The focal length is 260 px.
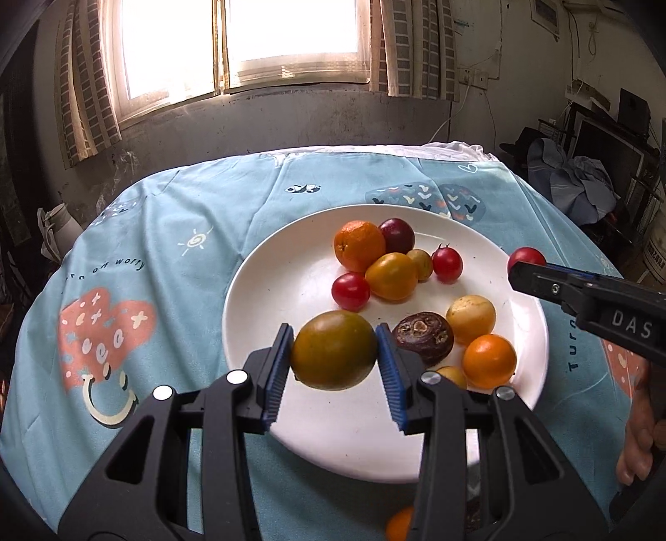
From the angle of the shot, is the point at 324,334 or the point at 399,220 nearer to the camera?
the point at 324,334

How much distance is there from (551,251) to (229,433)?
36.0 centimetres

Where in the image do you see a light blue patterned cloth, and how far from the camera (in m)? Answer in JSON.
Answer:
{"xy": [166, 249], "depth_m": 0.253}

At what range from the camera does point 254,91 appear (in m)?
0.750

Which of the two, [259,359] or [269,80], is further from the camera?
[269,80]

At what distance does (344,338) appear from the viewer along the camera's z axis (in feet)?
0.339

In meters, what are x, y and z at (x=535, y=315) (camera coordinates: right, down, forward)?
(0.166, 0.043, 0.158)

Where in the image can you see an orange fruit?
(399, 525)

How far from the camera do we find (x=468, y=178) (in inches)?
14.33

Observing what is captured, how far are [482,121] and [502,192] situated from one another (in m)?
0.881

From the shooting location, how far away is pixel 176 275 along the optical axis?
22.4 cm

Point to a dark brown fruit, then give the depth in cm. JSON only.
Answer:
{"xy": [424, 339], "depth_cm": 15.6}

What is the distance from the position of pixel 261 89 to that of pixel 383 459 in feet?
3.362

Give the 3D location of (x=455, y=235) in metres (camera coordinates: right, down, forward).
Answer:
(0.130, -0.030, 0.250)

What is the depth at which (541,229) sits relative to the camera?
0.875 ft

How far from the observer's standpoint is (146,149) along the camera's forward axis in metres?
0.765

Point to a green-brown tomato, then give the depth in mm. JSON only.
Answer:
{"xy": [334, 350], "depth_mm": 101}

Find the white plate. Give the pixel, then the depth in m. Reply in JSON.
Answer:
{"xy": [266, 287], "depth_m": 0.207}

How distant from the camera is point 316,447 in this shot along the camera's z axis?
10.5 centimetres

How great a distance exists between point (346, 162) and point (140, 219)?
370 millimetres

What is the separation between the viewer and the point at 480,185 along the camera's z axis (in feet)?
1.155

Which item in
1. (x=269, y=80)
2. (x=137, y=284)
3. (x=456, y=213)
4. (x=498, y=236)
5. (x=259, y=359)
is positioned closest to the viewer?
(x=259, y=359)
